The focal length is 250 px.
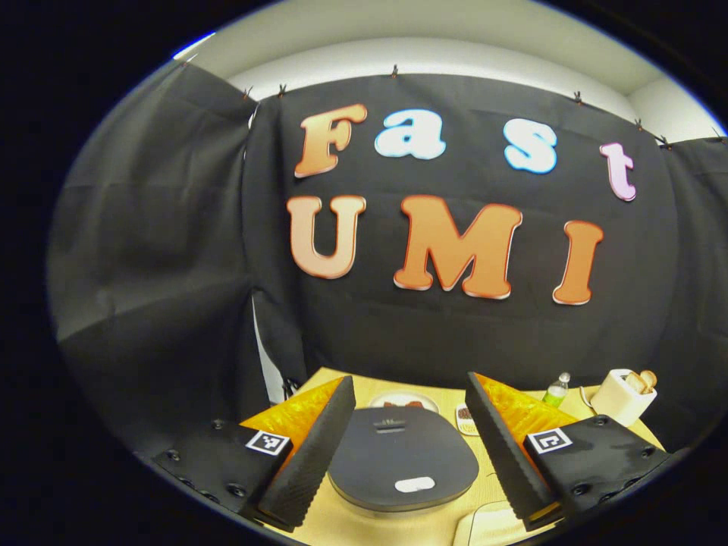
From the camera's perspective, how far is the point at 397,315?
2.619 ft

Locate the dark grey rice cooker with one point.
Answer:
(401,462)

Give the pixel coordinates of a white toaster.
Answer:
[621, 394]

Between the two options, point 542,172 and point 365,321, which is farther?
point 365,321

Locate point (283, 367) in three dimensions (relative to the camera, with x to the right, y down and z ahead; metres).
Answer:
(-0.431, 0.535, 1.107)

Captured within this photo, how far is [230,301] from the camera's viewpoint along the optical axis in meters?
0.88

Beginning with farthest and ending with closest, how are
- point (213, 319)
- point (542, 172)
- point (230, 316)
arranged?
point (230, 316) → point (213, 319) → point (542, 172)

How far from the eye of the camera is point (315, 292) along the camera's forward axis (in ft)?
3.10

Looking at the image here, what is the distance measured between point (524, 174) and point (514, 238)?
246 millimetres

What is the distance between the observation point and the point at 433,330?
758 mm

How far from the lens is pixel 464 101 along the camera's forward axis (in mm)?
600

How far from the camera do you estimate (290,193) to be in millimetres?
891

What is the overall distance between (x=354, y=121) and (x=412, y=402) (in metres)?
1.11

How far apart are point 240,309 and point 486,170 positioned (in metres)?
1.11

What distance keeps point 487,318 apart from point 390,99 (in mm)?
964

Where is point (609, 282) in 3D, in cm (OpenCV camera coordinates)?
(83.2, 3.3, 50.9)

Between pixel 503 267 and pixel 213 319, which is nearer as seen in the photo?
pixel 503 267

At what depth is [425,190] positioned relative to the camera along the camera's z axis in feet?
2.29

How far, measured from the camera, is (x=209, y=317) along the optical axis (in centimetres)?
77.6
